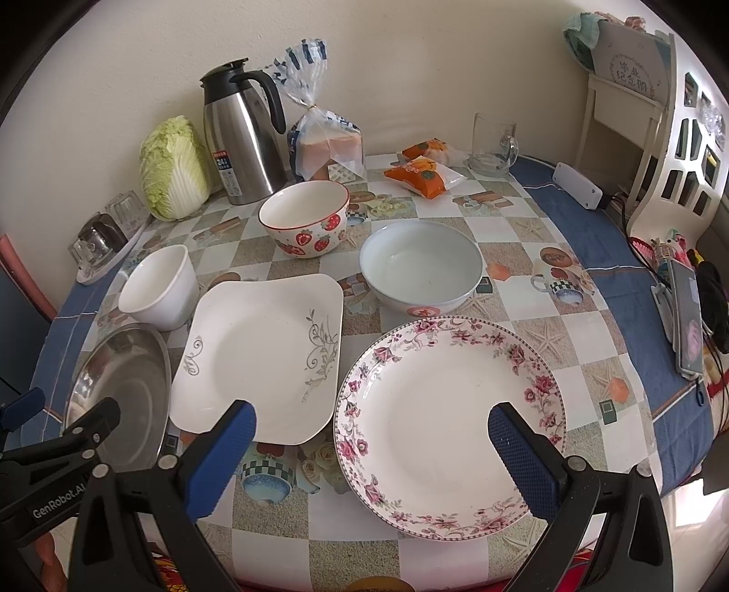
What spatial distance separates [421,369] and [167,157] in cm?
52.6

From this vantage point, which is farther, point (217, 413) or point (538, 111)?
point (538, 111)

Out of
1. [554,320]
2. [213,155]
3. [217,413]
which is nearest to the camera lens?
[217,413]

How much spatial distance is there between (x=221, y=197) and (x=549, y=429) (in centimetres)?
66.3

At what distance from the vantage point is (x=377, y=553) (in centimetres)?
15.2

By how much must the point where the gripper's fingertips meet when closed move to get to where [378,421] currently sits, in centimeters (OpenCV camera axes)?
(0.6, 4.3, 8.2)

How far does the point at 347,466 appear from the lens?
17.3cm

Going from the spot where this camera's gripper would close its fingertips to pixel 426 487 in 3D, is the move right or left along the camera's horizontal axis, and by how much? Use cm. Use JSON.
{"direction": "right", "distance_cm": 4.1}

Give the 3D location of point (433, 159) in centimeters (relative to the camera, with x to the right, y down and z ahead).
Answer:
(11.7, -29.6, 44.2)

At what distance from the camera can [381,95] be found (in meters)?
0.43

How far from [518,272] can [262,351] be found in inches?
11.79

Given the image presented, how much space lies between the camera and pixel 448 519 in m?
0.15

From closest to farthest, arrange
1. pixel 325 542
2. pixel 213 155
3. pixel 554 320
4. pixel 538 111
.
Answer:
1. pixel 325 542
2. pixel 554 320
3. pixel 213 155
4. pixel 538 111

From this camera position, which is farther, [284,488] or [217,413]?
[217,413]

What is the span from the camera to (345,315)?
0.28 m

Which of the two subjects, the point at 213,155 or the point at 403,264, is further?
the point at 213,155

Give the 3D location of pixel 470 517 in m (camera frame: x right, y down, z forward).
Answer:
(0.072, 0.140, 0.153)

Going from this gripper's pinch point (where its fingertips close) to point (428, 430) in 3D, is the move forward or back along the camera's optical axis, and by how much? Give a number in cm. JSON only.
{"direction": "forward", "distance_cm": 7.6}

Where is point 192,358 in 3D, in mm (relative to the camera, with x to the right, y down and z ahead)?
(-181, 39, 243)

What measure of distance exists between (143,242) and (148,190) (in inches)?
5.20

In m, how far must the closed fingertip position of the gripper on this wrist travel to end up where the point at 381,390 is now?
0.10

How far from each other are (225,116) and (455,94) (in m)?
0.45

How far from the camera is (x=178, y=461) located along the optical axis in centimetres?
6.1

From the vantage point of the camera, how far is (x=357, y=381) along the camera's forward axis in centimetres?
21.6

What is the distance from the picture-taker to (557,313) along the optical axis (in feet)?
0.85

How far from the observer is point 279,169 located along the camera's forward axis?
0.46m

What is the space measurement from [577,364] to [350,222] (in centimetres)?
33.7
